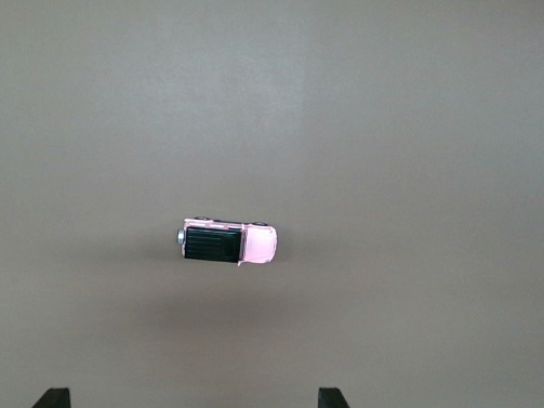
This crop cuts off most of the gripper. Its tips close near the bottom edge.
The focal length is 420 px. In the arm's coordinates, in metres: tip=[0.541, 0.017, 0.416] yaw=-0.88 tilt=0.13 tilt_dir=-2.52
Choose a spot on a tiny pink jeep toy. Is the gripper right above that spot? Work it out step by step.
Tiny pink jeep toy: at (208, 238)
Going straight down, the gripper lands at: (216, 214)
Error right in the picture ≈ -0.011 m
Error up in the picture ≈ -0.022 m
Picture right, in the arm's axes = (cos(yaw), sin(yaw)) = (cos(-0.88), sin(-0.88)) = (0.637, -0.771)
Picture up, in the arm's axes = (-sin(yaw), cos(yaw)) = (0.771, 0.637)
Move = error right × picture right + error up × picture up = -0.011 × (0.637, -0.771) + (-0.022) × (0.771, 0.637) = (-0.024, -0.006) m
New position = tip + move = (0.541, 0.017) + (-0.024, -0.006) = (0.517, 0.011) m
Length of the move = √((-0.024)² + (-0.006)²) = 0.025 m
Lined up (within 0.02 m)? 0.025 ≥ 0.02, so no
